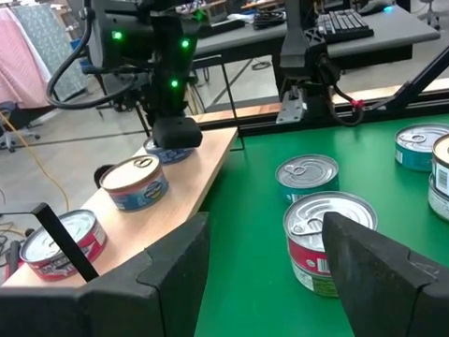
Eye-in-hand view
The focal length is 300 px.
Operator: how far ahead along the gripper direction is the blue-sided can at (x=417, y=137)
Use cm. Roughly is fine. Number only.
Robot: 32
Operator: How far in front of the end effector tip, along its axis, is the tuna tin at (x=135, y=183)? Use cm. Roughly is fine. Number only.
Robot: 26
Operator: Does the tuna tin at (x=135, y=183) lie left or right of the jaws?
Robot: left
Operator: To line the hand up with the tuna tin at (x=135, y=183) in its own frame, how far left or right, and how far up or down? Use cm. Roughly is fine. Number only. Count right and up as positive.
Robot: [-15, -9]
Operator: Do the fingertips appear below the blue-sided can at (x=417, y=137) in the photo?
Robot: yes
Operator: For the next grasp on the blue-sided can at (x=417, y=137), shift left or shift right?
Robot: right
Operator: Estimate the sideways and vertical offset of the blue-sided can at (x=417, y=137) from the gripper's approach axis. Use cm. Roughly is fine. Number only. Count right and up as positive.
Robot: [24, -5]
